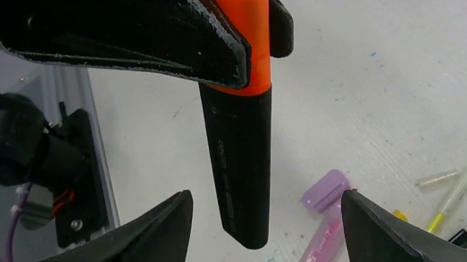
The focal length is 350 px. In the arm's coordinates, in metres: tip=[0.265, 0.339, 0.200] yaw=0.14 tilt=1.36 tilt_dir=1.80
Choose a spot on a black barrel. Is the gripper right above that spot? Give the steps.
Black barrel: pixel (240, 160)
Spot straight below the gripper: (266, 181)
Error right in the picture ≈ 0.006 m, ignoring height (the point only appears left of the landing spot because of the viewpoint)
Error up in the picture ≈ -0.006 m, ignoring height (the point only appears above the landing spot because of the viewpoint)
Picture right, in the arm's axes = (cos(yaw), sin(yaw)) = (cos(0.14), sin(0.14)) = (0.990, 0.140)
Picture up, in the arm's axes = (-sin(yaw), cos(yaw)) = (-0.140, 0.990)
Move = error right × picture right + error up × picture up = 0.006 × (0.990, 0.140) + (-0.006) × (-0.140, 0.990) = (0.007, -0.005) m
Target = tip + move = (0.265, 0.339) + (0.007, -0.005) = (0.272, 0.334) m
Length of the move = √(0.007² + (-0.005)²) = 0.009 m
Lined up (within 0.02 m)? 0.009 < 0.02, so yes
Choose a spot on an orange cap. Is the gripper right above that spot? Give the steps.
Orange cap: pixel (242, 9)
Spot straight below the gripper: (266, 181)
Error right in the picture ≈ 0.026 m, ignoring height (the point only appears left of the landing spot because of the viewpoint)
Error up in the picture ≈ 0.014 m
Picture right, in the arm's axes = (cos(yaw), sin(yaw)) = (cos(0.14), sin(0.14)) = (0.990, 0.140)
Picture up, in the arm's axes = (-sin(yaw), cos(yaw)) = (-0.140, 0.990)
Move = error right × picture right + error up × picture up = 0.026 × (0.990, 0.140) + 0.014 × (-0.140, 0.990) = (0.024, 0.018) m
Target = tip + move = (0.265, 0.339) + (0.024, 0.018) = (0.289, 0.357) m
Length of the move = √(0.024² + 0.018²) = 0.030 m
Lined up (within 0.02 m)? 0.030 ≥ 0.02, so no
